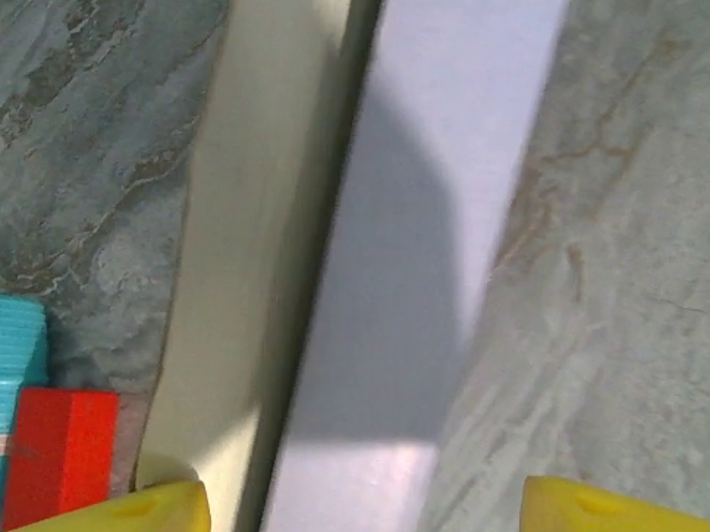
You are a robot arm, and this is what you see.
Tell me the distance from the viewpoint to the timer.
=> I'd need a view that shows the timer, and this one doesn't.
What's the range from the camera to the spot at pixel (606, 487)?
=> 20.6 cm
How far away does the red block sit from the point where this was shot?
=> 23.1 cm
